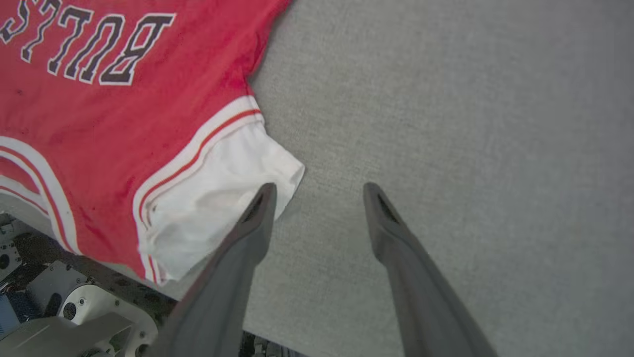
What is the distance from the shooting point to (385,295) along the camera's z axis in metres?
0.156

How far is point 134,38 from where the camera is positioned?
178 mm

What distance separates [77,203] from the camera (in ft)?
0.564

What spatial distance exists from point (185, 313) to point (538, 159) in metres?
0.221

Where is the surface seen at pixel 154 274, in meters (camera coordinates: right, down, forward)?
(-0.113, 0.069, 0.167)

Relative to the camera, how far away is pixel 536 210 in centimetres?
16.0

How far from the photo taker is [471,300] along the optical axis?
0.155 meters

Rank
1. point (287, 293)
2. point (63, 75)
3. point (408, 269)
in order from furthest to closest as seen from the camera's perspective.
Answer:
point (63, 75) > point (287, 293) > point (408, 269)

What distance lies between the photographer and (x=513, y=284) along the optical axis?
6.16 inches

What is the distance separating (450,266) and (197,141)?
0.191m

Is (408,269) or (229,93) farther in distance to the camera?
(229,93)

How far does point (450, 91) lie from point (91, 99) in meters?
0.266

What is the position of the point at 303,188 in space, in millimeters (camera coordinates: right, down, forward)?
(-9, 8, 165)

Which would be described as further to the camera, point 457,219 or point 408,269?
point 457,219

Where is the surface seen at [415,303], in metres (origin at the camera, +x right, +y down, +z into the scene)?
(0.026, 0.033, 0.062)

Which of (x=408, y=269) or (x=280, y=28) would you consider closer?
(x=408, y=269)

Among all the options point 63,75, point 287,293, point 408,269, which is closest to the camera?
point 408,269

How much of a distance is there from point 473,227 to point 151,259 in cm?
22.0

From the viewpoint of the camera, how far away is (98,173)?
173 millimetres

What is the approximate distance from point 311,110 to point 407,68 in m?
0.076

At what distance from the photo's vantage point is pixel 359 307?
0.156m

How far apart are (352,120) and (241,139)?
7.8cm

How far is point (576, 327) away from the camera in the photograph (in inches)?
6.03
